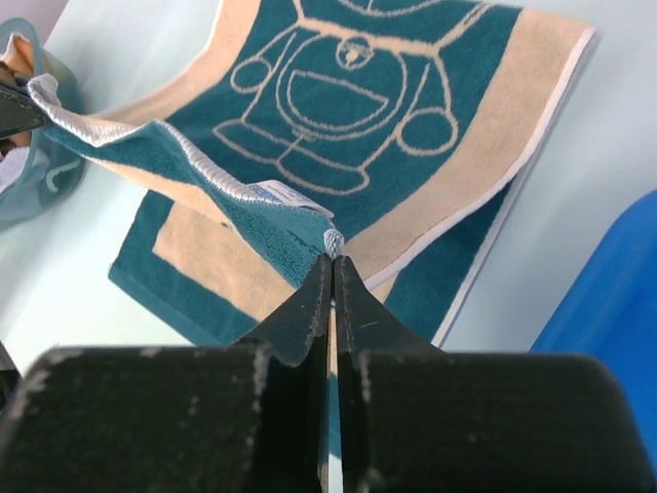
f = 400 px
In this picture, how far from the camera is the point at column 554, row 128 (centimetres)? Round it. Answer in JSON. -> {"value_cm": 30}
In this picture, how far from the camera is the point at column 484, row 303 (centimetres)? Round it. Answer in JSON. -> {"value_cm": 30}
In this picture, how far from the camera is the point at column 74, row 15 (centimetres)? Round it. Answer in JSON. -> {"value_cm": 65}
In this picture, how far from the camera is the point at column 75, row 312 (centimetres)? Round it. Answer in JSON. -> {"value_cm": 48}
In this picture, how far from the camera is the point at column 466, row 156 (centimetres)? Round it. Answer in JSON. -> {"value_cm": 32}
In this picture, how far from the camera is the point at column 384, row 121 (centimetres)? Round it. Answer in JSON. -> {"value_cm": 35}
